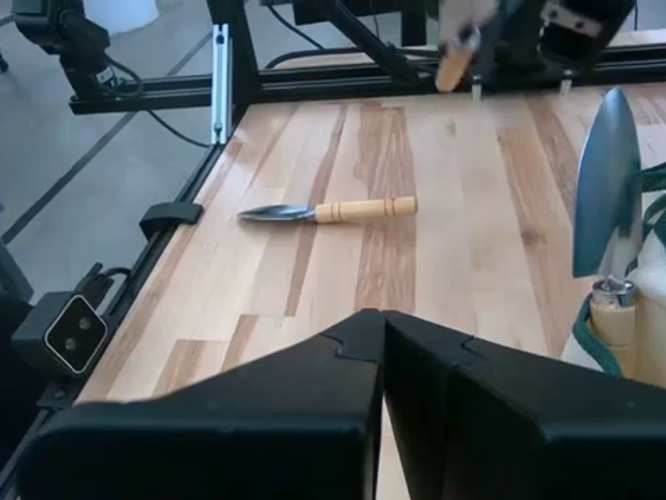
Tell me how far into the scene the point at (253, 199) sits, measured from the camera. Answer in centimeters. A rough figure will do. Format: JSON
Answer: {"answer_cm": 47}
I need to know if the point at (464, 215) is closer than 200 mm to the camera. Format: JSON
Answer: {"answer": false}
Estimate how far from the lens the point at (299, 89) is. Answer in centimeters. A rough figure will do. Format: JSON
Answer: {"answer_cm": 62}
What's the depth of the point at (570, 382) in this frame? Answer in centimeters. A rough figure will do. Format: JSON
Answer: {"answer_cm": 5}
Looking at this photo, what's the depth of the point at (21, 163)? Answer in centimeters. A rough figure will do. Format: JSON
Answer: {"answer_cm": 234}
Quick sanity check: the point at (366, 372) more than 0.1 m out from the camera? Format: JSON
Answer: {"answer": false}
